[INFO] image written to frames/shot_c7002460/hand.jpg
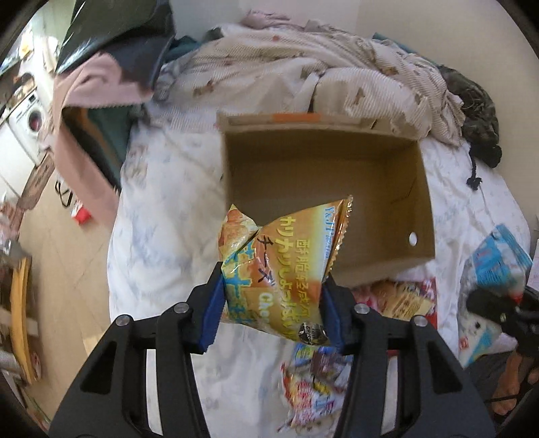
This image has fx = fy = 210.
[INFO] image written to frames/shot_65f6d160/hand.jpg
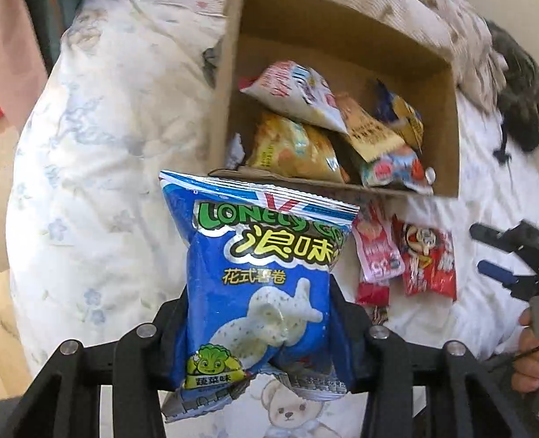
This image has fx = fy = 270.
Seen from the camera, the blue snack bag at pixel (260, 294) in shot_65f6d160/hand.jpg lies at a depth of 8.3 cm.
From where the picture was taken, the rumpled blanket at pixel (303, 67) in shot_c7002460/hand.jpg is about 44.7 cm away.
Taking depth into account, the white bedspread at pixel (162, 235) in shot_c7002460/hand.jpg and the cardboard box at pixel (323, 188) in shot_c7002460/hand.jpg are 27.8 cm apart.
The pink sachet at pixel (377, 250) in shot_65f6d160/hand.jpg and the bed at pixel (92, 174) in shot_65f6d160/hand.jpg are 31.0 cm apart.
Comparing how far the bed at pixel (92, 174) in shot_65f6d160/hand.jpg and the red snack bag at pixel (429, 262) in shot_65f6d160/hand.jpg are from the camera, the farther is the red snack bag.
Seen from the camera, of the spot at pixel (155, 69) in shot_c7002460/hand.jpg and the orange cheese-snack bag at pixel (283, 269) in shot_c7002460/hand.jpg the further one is the spot at pixel (155, 69) in shot_c7002460/hand.jpg.
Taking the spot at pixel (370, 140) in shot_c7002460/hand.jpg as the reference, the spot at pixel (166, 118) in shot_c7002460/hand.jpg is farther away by 21.0 cm.
